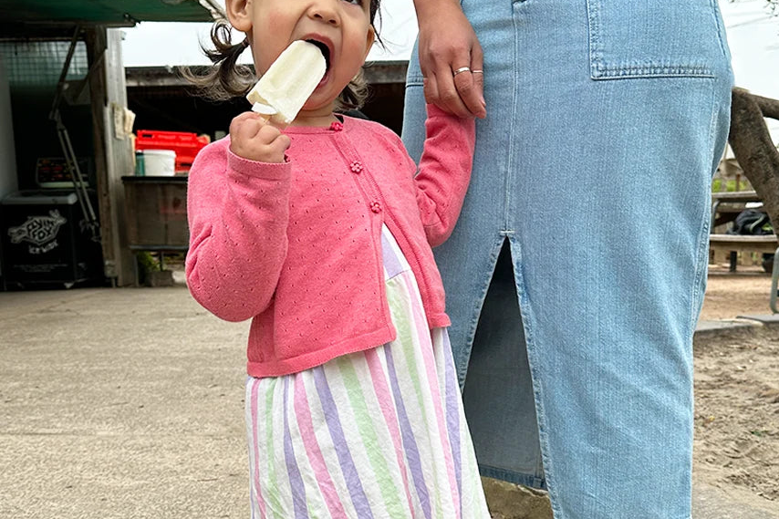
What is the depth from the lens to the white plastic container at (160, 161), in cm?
886.7
